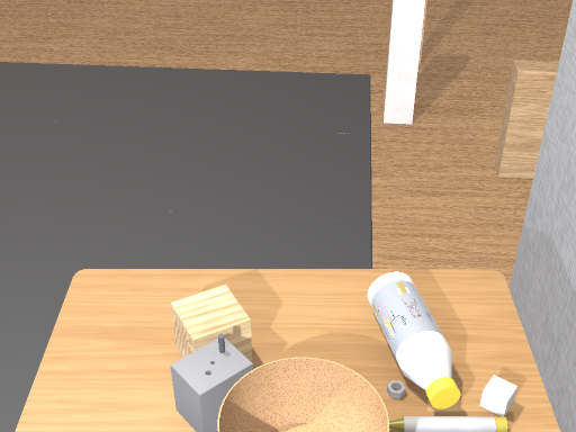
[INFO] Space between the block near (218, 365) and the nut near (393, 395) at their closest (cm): 13.5
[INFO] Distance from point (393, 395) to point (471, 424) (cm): 8.2
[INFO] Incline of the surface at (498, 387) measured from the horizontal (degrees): 0
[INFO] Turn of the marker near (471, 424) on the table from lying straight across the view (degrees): 0
